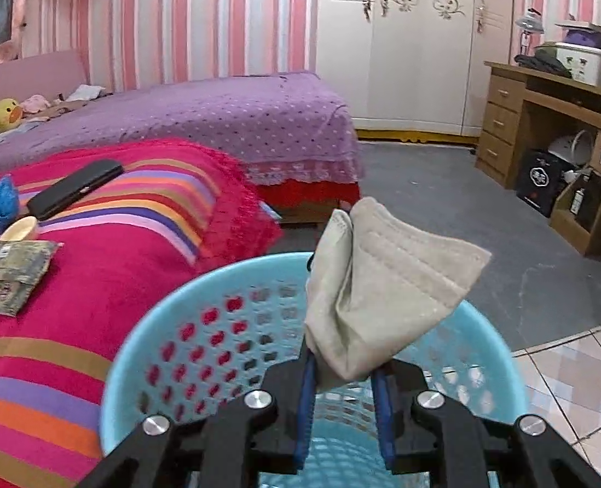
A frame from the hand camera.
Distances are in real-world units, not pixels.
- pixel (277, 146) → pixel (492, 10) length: 2.329 meters
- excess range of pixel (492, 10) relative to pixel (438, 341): 1.633 meters
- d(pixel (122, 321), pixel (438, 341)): 0.244 meters
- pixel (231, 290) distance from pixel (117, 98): 2.258 meters
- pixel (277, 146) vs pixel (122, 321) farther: pixel (277, 146)
